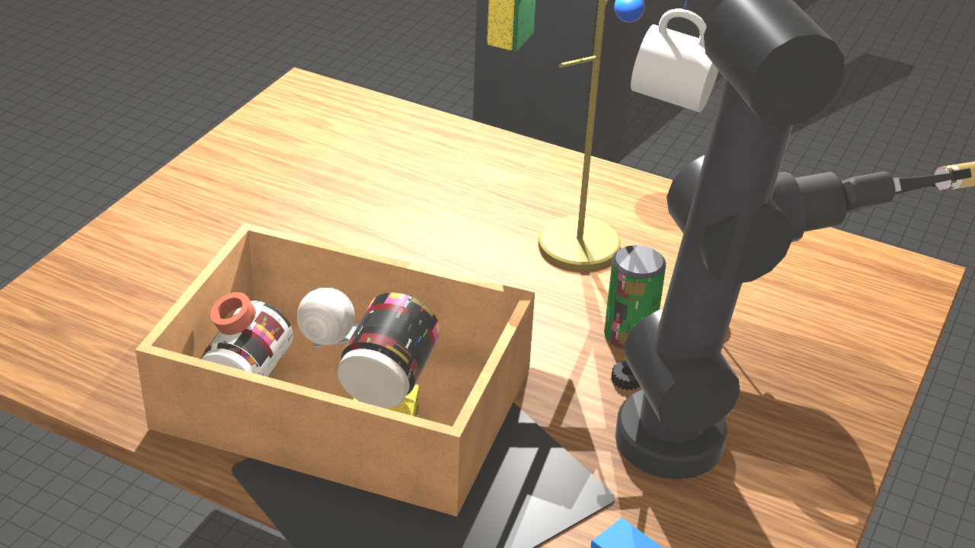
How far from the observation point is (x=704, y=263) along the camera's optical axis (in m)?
1.412

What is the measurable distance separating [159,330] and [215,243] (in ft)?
1.160

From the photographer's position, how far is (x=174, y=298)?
178.3 cm

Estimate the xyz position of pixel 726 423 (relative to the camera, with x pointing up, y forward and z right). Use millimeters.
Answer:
(-173, 1588, 276)

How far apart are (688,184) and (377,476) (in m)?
0.461

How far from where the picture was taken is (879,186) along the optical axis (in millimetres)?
1413

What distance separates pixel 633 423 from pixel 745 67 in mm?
482

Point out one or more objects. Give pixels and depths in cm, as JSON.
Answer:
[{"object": "jar", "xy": [388, 350], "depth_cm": 148.7}]

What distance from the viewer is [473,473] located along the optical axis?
1526 millimetres

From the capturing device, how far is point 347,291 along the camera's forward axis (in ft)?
5.592

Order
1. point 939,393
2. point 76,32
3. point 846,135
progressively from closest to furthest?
point 939,393, point 846,135, point 76,32

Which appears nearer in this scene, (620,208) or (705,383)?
(705,383)

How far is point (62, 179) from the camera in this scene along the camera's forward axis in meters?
3.416

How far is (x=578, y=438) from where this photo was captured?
5.265ft

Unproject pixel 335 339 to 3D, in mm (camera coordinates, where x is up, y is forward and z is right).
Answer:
(-76, 1585, -175)

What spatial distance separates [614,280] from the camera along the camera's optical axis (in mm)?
1685

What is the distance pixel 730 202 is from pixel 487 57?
2.044 m

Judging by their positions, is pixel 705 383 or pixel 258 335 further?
pixel 258 335
